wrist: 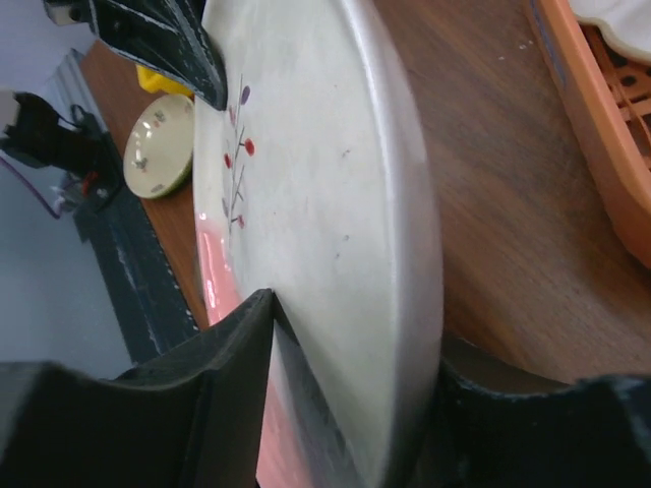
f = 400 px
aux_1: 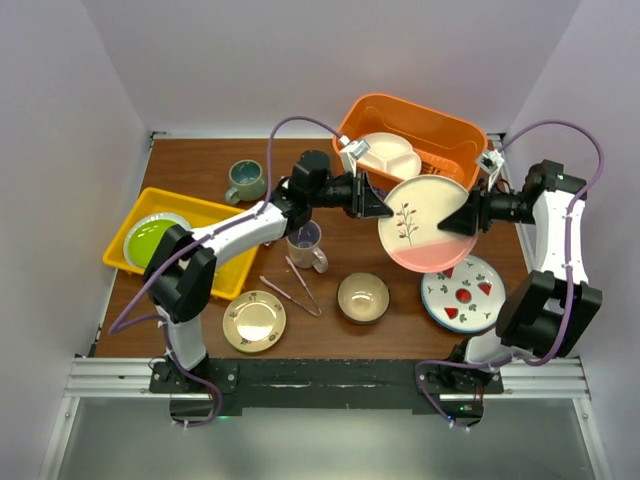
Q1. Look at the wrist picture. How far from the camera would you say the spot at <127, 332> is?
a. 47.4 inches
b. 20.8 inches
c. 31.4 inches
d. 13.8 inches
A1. b

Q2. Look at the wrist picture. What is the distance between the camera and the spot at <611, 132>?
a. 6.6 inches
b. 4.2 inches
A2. a

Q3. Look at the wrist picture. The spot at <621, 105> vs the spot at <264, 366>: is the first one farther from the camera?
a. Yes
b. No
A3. a

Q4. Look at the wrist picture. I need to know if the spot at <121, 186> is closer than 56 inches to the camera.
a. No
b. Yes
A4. b

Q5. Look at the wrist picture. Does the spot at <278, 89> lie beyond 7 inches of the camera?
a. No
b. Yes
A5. a

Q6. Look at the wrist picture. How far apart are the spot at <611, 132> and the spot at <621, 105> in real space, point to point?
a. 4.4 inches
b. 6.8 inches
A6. b

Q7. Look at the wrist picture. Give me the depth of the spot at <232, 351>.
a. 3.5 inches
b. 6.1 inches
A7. a

